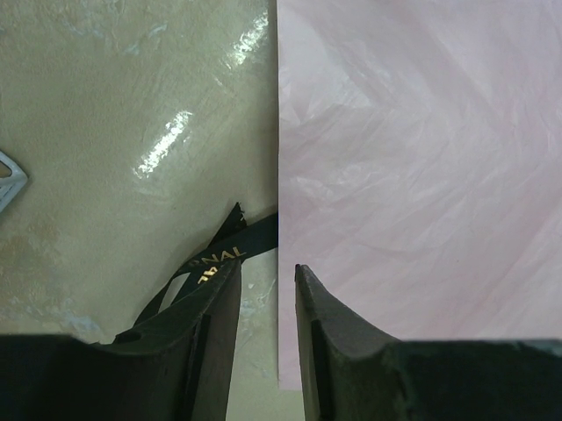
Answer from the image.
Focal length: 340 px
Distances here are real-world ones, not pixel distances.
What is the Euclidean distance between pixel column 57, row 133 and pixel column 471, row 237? 26.1cm or so.
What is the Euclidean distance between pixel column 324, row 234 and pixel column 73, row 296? 16.5cm or so.
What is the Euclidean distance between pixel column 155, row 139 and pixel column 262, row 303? 12.5cm or so.
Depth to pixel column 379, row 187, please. Depth: 20.0cm.
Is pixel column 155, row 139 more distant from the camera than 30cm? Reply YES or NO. NO
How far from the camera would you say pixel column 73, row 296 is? Estimated at 21.7cm.
